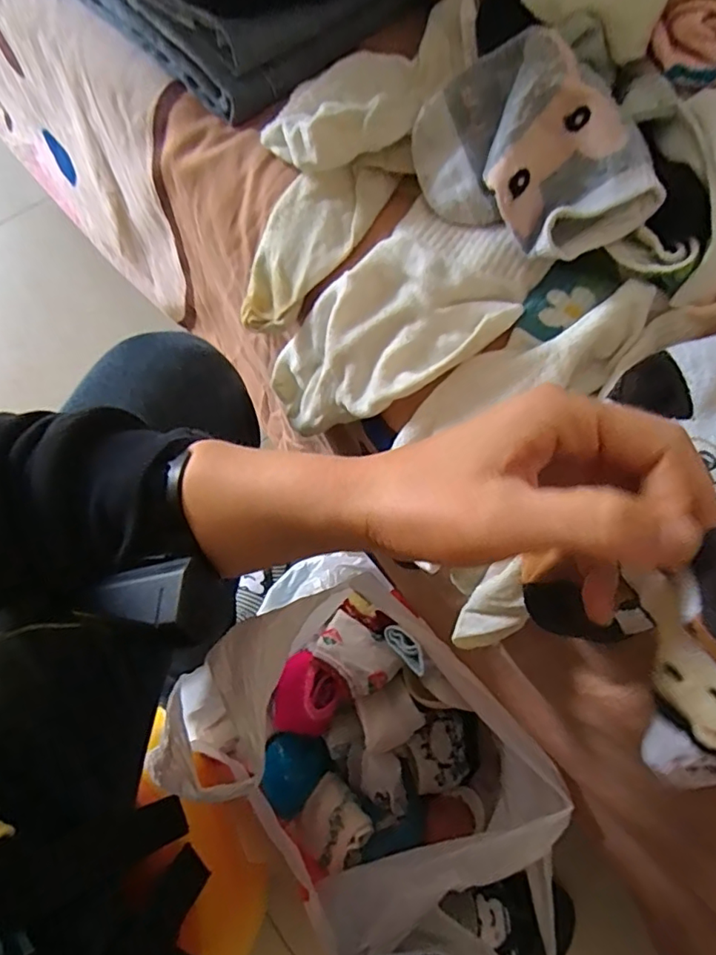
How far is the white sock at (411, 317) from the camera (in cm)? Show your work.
Edges: (296, 430), (503, 226)
Physical size ≈ 17.4 cm
Apparent size = √((503 − 296)² + (430 − 226)²) = 291 px
Focal length ≈ 560 px
Distance from the camera = focal length × physical size ÷ apparent size = 560 × 17.4 ÷ 291 = 33.5 cm
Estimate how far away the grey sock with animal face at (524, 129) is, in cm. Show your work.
Edges: (480, 58), (610, 243)
Physical size ≈ 11.1 cm
Apparent size = √((610 − 480)² + (243 − 58)²) = 226 px
Distance from the camera = focal length × physical size ÷ apparent size = 560 × 11.1 ÷ 226 = 27.5 cm
